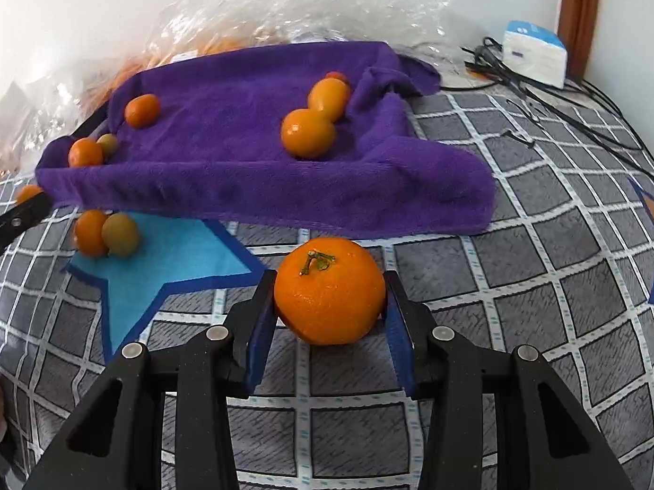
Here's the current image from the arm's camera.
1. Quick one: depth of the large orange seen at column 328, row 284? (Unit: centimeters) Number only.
9.0
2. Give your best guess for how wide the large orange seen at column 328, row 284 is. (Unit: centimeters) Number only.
3.8
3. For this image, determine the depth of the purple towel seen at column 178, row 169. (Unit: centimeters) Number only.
14.7
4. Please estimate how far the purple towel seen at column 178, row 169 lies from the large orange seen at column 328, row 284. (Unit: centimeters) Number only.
11.1
